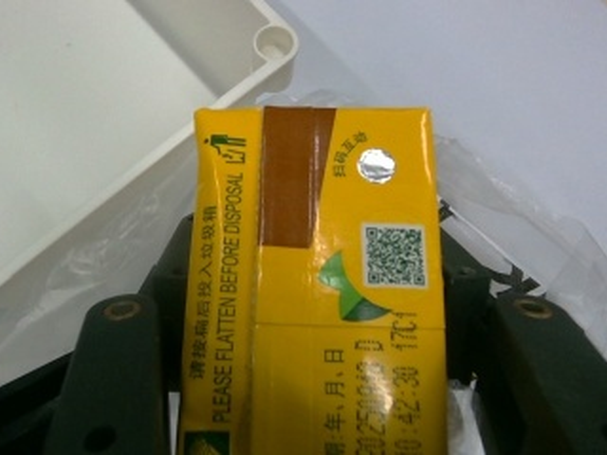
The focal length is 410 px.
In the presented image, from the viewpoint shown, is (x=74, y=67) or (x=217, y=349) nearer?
(x=217, y=349)

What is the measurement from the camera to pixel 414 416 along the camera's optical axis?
69mm

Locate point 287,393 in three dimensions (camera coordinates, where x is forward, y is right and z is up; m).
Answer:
(0.069, -0.003, -0.028)

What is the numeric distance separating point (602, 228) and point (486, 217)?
0.090 m

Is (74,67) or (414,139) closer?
(414,139)

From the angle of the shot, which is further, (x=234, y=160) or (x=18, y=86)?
(x=18, y=86)

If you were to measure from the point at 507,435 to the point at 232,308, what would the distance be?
0.050m

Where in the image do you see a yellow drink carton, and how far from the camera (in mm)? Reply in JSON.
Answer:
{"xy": [319, 285], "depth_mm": 73}

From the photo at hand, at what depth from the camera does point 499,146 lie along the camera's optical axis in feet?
0.841

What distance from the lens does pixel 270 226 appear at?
7.5 cm

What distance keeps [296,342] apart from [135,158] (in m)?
0.200

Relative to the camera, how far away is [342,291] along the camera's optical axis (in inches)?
2.87

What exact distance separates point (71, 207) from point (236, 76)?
11.9cm

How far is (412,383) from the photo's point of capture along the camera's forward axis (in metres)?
0.070

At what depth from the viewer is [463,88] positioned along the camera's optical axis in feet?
0.862

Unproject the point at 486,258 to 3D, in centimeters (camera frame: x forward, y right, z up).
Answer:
(21.9, 9.4, -1.6)

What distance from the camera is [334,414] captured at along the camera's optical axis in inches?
2.68

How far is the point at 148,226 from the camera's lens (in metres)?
0.166
